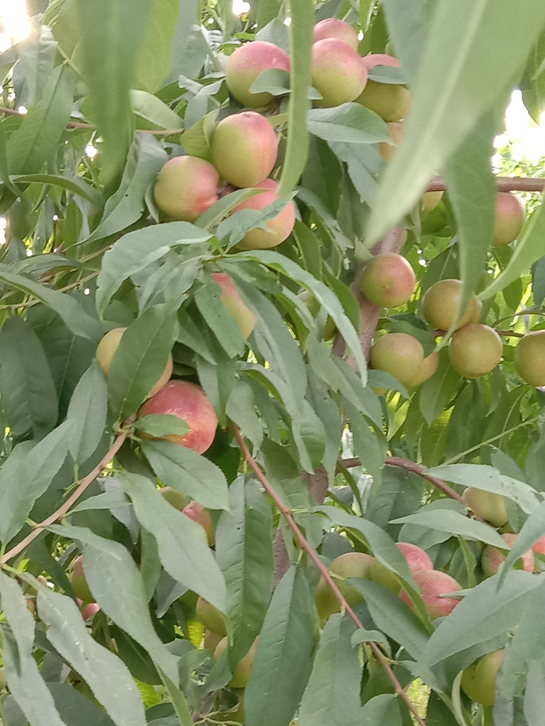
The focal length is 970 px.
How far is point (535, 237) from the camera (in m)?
0.306
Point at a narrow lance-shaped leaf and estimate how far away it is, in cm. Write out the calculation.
Location: (246, 561)
Edge pixels: (232, 667), (246, 478)
Apparent span = √((246 − 232)² + (667 − 478)²) = 190 px
Physical span ≈ 11.4 cm
Distance from the camera = focal length × physical span / apparent span = 970 × 11.4 / 190 = 58.2 cm
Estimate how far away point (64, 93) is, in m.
0.595
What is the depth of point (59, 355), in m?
0.620
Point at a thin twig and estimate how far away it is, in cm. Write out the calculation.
Location: (420, 473)
Edge pixels: (343, 459), (484, 520)
Apparent span = √((484 − 343)² + (520 − 459)²) = 154 px
Physical span ≈ 12.4 cm
Distance from the camera = focal length × physical span / apparent span = 970 × 12.4 / 154 = 78.1 cm
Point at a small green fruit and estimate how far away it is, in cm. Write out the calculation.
Location: (475, 350)
Edge pixels: (455, 369), (495, 332)
Apparent span = √((495 − 455)² + (369 − 332)²) = 54 px
Physical span ≈ 4.7 cm
Distance from the camera = focal length × physical span / apparent span = 970 × 4.7 / 54 = 84.4 cm
